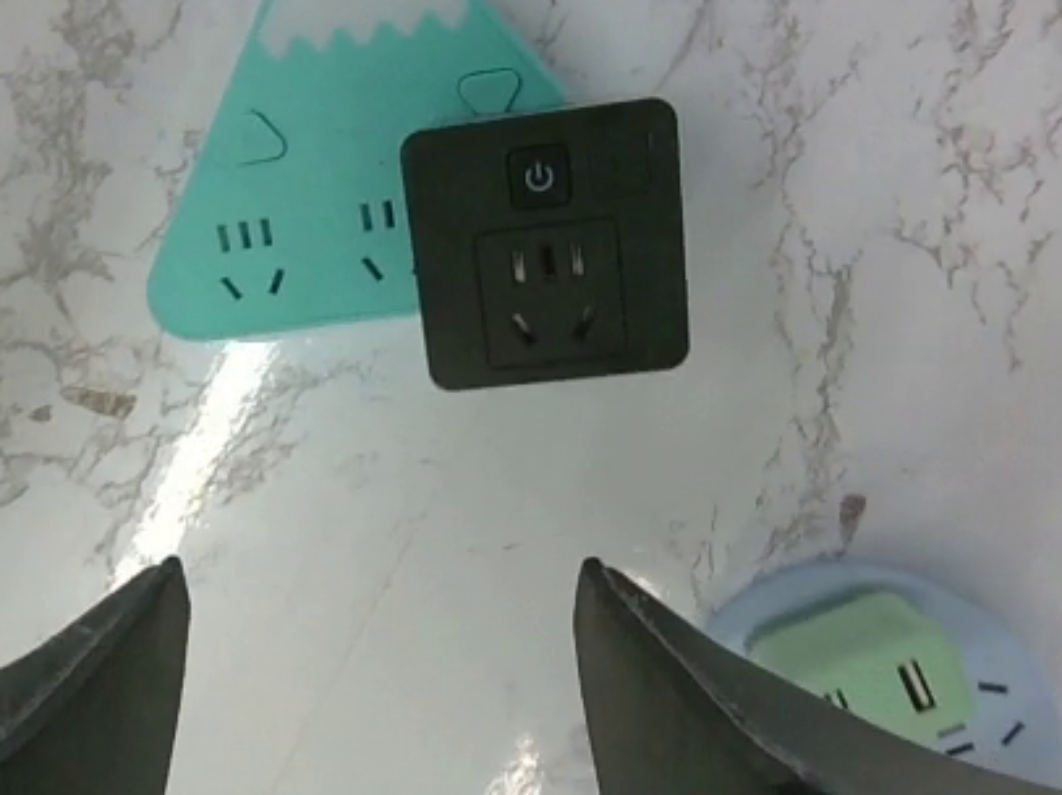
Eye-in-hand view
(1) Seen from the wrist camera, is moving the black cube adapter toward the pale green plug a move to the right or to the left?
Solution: Right.
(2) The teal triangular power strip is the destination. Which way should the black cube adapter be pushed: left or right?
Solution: Left.
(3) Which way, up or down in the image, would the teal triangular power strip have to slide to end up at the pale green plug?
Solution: Down.
